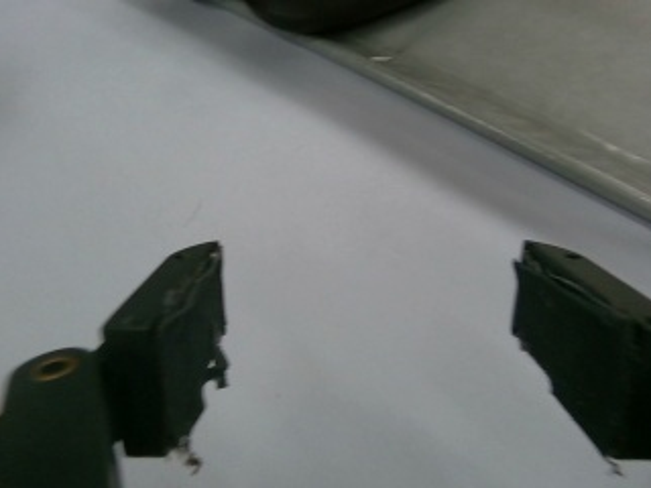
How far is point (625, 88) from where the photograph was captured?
0.255 m

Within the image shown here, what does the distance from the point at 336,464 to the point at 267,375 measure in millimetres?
45

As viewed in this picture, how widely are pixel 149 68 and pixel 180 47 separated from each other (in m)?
0.027

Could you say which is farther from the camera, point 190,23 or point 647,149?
point 190,23

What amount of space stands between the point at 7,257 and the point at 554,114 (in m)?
0.304

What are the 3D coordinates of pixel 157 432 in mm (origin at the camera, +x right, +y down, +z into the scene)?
(-27, 30, 70)

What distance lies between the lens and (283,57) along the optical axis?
0.295m

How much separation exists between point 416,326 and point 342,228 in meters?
0.061

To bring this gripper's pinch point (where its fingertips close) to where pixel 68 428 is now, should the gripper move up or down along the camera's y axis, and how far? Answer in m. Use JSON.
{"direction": "down", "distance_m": 0.016}

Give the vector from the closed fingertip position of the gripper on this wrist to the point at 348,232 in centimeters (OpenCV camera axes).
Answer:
(0.2, -1.2, 10.8)

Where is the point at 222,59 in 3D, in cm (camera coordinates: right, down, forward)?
(-6.9, -12.4, 29.8)

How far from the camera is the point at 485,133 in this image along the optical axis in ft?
0.803

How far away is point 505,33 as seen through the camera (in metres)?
0.289

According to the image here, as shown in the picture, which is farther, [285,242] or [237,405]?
[285,242]

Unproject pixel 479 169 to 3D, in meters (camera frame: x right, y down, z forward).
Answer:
(0.082, -0.040, 0.235)

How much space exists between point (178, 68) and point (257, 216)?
5.49 inches

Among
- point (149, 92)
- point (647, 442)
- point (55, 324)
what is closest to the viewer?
point (647, 442)

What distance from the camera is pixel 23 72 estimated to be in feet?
1.006

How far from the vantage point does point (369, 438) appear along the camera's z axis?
171 mm

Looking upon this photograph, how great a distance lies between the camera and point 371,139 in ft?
0.826

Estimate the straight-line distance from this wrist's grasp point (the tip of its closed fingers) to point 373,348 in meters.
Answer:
0.086

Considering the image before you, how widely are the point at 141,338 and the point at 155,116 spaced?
239 mm

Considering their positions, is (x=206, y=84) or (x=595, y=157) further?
(x=206, y=84)

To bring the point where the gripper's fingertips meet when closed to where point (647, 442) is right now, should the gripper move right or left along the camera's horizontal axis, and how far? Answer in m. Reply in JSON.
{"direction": "right", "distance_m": 0.042}

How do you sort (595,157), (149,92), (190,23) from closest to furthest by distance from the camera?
(595,157) → (149,92) → (190,23)

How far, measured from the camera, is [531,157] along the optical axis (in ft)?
0.767

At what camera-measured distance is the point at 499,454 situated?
0.164 m
